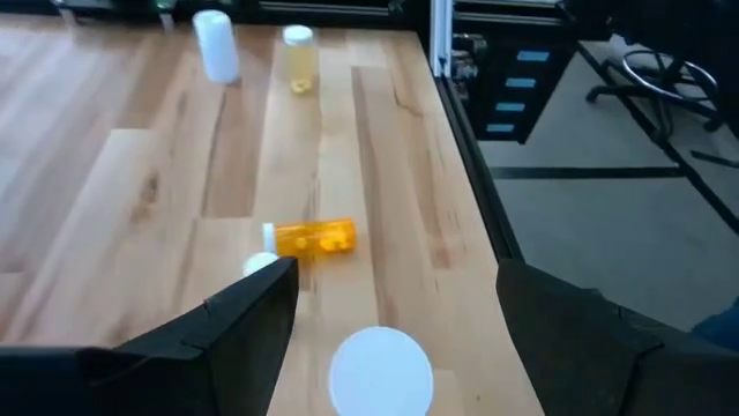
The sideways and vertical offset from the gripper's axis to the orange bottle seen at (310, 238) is 5.4cm to the left and 5.1cm down.
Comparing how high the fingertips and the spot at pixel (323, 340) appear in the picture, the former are higher.
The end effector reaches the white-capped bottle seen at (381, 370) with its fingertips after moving 0.6cm to the left, 6.3cm down and 3.1cm forward.
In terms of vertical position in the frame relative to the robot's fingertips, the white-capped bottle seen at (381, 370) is further down.
